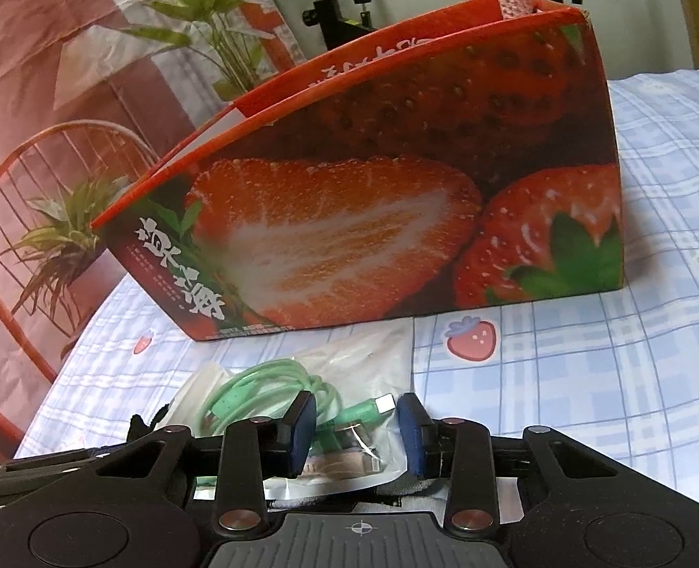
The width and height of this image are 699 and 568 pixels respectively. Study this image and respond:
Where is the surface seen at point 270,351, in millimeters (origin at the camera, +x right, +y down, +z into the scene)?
(-50, 42, 243)

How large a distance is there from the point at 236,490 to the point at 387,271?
0.137 meters

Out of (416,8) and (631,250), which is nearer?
(631,250)

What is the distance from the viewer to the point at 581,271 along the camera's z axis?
0.505 ft

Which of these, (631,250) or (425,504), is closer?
(425,504)

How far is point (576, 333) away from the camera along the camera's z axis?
0.150 metres

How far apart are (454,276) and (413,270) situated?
1.9 centimetres

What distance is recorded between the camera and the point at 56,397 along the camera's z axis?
1.242 feet

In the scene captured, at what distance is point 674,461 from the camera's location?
88mm

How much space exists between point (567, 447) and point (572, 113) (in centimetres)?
10.5

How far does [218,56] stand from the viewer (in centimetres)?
72.4

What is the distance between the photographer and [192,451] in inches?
3.34

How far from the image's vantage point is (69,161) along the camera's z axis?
0.517 meters

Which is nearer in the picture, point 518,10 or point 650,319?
point 650,319

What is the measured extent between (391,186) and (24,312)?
62.6cm

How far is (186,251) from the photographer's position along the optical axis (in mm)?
218

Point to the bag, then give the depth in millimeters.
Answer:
[353,365], 181 millimeters

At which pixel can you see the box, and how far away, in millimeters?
(376, 195), 158 millimeters

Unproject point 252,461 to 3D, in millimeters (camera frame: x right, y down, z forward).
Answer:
(-20, 36, 74)
